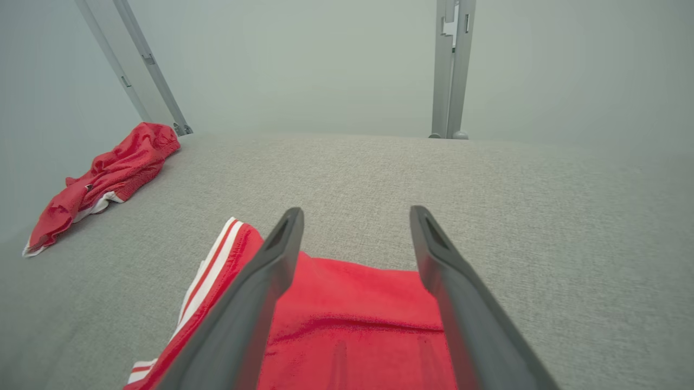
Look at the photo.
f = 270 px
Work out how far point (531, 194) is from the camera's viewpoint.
27.4 cm
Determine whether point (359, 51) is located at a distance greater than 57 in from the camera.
no
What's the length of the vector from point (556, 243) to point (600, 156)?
17.8 cm
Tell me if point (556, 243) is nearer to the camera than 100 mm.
no
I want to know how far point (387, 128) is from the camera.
71.4 cm
